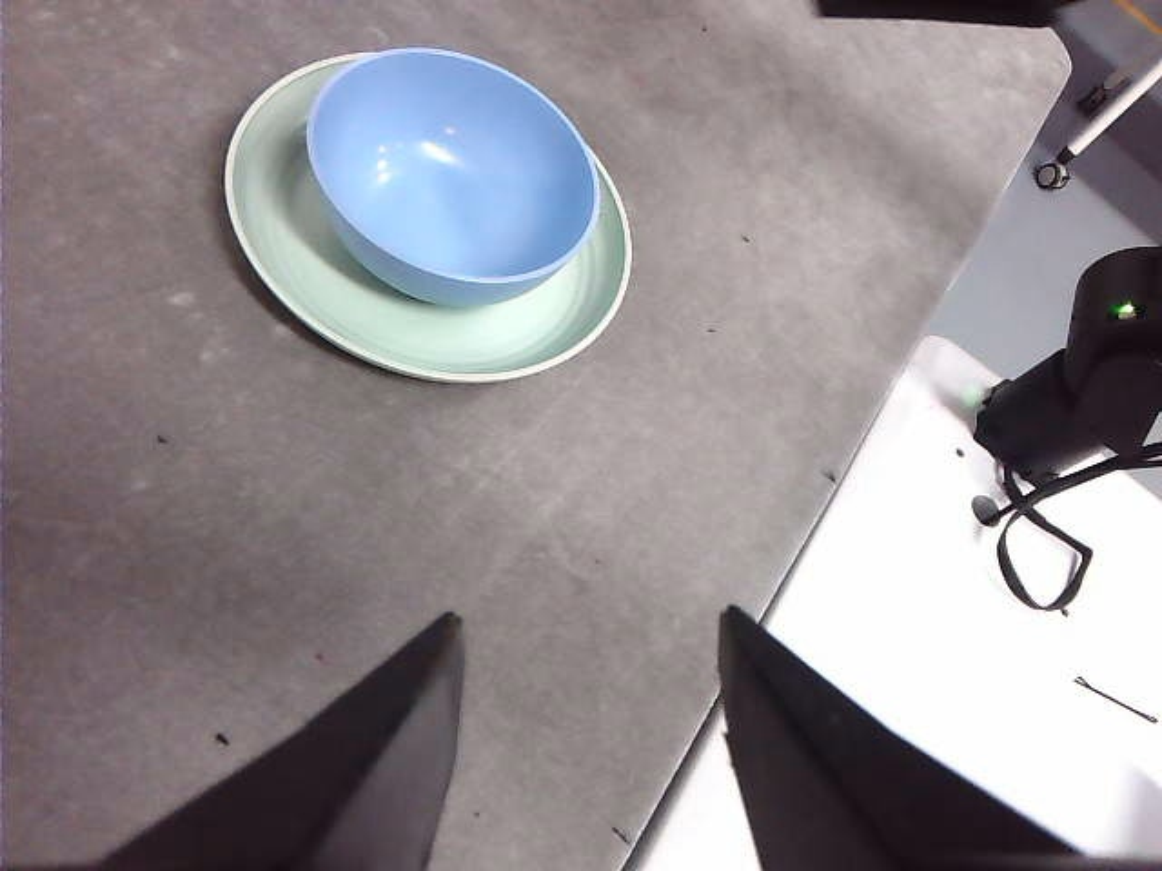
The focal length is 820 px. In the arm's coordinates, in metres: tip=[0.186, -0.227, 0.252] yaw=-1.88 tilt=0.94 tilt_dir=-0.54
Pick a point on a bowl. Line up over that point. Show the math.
Bowl: pixel (451, 173)
Going straight down, the gripper lands at: (420, 817)
Offset right in the picture: about -0.020 m, after correcting for the viewing angle (in raw pixels, the point is right of the landing spot)
Offset up in the picture: about 0.311 m
Picture right, in the arm's axes = (cos(yaw), sin(yaw)) = (cos(-1.88), sin(-1.88)) = (-0.304, -0.953)
Picture up, in the arm's axes = (-sin(yaw), cos(yaw)) = (0.953, -0.304)
Move = offset right * picture right + offset up * picture up = -0.020 * (-0.304, -0.953) + 0.311 * (0.953, -0.304) = (0.302, -0.075) m
Goal = tip + move = (0.186, -0.227) + (0.302, -0.075) = (0.488, -0.302) m
Distance to move = sqrt(0.302^2 + (-0.075)^2) = 0.311 m
Lined up before moving (within 0.02 m)? 0.311 >= 0.02, so no
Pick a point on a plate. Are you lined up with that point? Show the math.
Plate: pixel (547, 318)
Going straight down, the gripper lands at: (420, 817)
Offset right in the picture: about 0.037 m
Offset up in the picture: about 0.235 m
Picture right, in the arm's axes = (cos(yaw), sin(yaw)) = (cos(-1.88), sin(-1.88)) = (-0.304, -0.953)
Picture up, in the arm's axes = (-sin(yaw), cos(yaw)) = (0.953, -0.304)
Move = offset right * picture right + offset up * picture up = 0.037 * (-0.304, -0.953) + 0.235 * (0.953, -0.304) = (0.213, -0.107) m
Goal = tip + move = (0.186, -0.227) + (0.213, -0.107) = (0.399, -0.334) m
Distance to move = sqrt(0.213^2 + (-0.107)^2) = 0.238 m
Lined up (within 0.02 m)? 0.238 >= 0.02, so no
